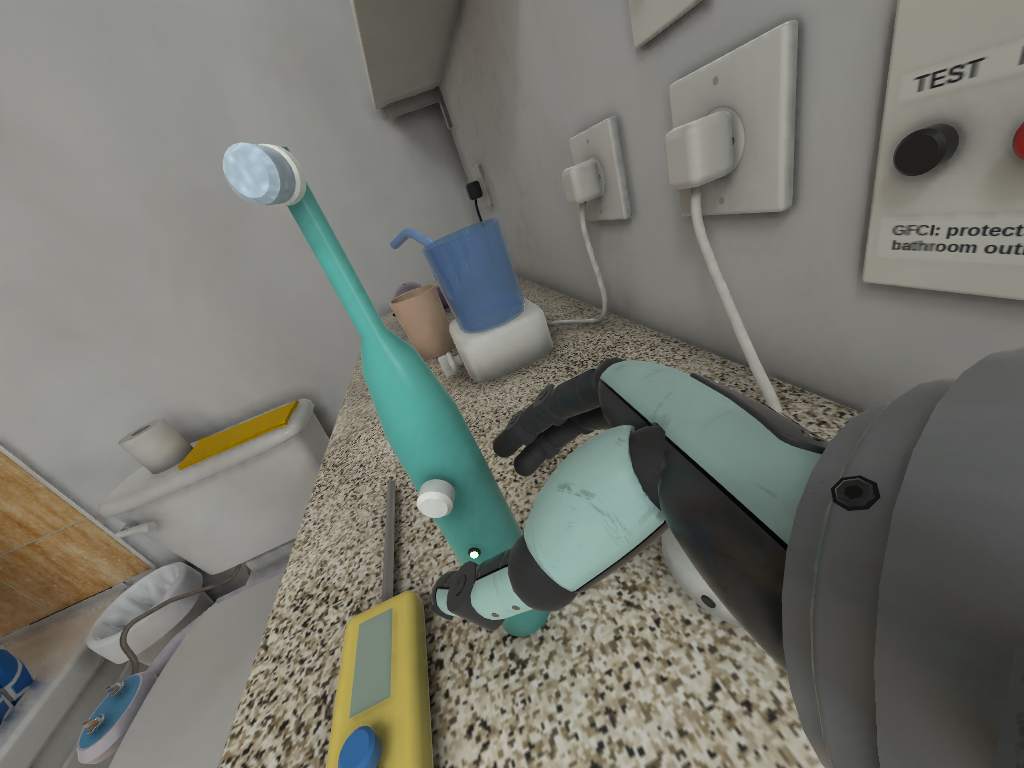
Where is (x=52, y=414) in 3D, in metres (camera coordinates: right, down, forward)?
(-1.118, 0.074, 0.874)

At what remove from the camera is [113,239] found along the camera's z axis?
30.85 inches

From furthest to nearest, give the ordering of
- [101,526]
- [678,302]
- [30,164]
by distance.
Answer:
[101,526], [30,164], [678,302]

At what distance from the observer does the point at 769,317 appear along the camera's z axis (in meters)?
0.250

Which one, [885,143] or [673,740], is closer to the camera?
[673,740]

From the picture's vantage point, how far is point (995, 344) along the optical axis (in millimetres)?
152

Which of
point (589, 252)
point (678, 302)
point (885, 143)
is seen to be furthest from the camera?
point (589, 252)

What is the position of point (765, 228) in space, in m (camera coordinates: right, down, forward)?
(0.159, -0.098, 0.226)

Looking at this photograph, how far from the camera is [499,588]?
91mm

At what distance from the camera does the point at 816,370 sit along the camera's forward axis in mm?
234

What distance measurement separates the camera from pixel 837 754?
0.115ft

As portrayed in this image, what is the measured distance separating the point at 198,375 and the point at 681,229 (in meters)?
1.146

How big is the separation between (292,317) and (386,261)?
0.932ft

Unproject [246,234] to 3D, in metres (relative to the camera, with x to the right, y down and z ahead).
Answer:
(-0.624, -0.351, 0.844)

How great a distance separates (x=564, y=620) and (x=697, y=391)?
145 mm

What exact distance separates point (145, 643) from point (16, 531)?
0.460 meters

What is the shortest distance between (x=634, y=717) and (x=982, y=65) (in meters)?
0.257

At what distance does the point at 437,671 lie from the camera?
170 millimetres

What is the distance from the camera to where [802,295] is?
22.1 cm

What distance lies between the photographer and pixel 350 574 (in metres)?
0.238

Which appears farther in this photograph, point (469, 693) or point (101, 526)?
point (101, 526)

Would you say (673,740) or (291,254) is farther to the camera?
(291,254)

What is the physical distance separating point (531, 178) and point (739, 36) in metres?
0.375
